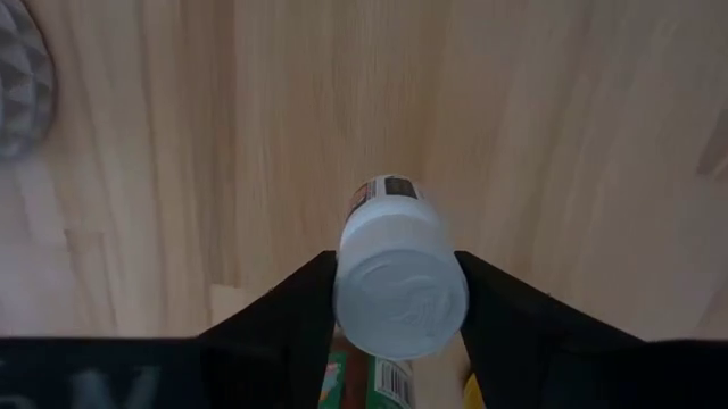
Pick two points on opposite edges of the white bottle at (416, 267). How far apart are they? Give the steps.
Real span: about 2.9 cm
Edge pixels: (338, 267), (460, 267)
Span in pixels = 460 - 338 = 122 px
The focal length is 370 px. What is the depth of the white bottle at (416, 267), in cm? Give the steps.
Depth = focal length * real span / span in pixels = 370 * 2.9 / 122 = 8.8 cm
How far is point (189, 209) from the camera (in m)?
0.23
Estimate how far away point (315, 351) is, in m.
0.08
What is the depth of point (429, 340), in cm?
9.0
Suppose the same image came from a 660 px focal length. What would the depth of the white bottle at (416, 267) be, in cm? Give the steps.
Depth = focal length * real span / span in pixels = 660 * 2.9 / 122 = 15.7 cm
